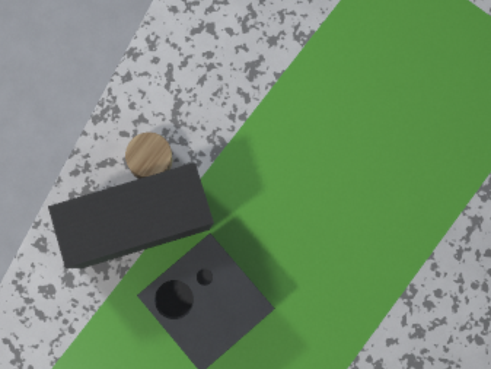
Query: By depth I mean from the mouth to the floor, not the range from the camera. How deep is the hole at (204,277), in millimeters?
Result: ~10 millimeters
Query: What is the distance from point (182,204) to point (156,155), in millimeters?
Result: ~79 millimeters
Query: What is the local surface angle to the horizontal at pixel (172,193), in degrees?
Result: ~0 degrees
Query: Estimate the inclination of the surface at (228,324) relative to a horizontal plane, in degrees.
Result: ~0 degrees
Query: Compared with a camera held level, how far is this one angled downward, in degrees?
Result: ~81 degrees
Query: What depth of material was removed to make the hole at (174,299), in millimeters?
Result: ~33 millimeters
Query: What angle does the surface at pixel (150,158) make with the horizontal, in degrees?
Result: ~0 degrees
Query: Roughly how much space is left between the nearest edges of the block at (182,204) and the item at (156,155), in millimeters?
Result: ~6 millimeters
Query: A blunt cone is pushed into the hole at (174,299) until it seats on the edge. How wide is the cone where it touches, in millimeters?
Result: ~32 millimeters
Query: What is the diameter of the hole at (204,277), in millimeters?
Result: ~14 millimeters
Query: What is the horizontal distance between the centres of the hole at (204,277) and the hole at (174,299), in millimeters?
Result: ~31 millimeters
